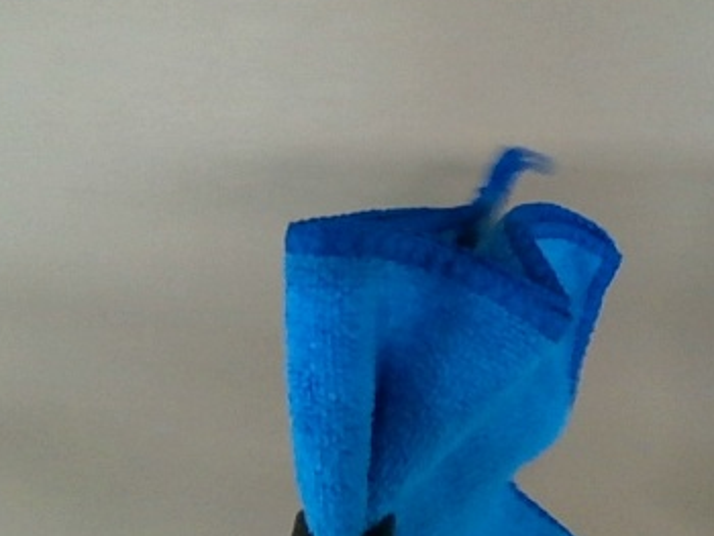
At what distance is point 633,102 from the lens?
0.328 m

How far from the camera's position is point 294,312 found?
0.152 meters

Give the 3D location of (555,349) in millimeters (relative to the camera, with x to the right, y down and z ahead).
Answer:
(40, 16, 157)

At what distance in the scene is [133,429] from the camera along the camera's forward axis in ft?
1.616

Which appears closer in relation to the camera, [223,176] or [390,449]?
[390,449]

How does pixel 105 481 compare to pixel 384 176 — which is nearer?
pixel 384 176

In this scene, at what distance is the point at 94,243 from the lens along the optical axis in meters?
0.482

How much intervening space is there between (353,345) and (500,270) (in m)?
0.033

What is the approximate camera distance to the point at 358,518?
0.144m

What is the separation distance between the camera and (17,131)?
0.495m

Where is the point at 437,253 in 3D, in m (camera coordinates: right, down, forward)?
(0.016, -0.003, 0.153)

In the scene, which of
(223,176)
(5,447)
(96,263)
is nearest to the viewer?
(223,176)

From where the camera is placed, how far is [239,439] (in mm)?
455

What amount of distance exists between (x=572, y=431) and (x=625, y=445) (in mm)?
25

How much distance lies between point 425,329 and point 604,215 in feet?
0.699

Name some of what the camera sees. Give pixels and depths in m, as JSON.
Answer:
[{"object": "towel", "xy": [441, 384], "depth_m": 0.152}]

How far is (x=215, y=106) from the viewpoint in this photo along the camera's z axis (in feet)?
1.396

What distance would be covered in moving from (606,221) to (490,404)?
0.695 ft
